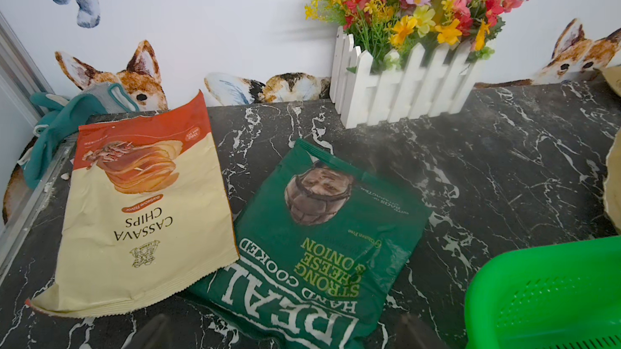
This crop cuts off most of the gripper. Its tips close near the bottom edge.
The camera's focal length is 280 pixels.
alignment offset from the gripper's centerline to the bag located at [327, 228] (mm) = right by 44, down by 99
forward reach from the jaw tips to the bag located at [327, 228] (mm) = 181
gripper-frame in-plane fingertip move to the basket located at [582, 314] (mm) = right by 262, down by 130
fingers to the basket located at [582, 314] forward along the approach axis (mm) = 106
